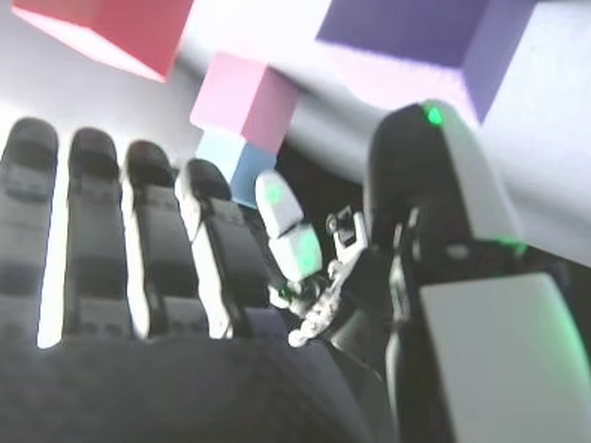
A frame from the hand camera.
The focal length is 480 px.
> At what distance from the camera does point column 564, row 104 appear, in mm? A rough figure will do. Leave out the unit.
251
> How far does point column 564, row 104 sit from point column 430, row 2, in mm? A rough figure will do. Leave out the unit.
137
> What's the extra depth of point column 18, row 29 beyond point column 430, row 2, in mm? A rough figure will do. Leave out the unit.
243
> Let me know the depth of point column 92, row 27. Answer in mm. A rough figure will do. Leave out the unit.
223
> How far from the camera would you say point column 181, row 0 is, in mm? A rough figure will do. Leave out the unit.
265
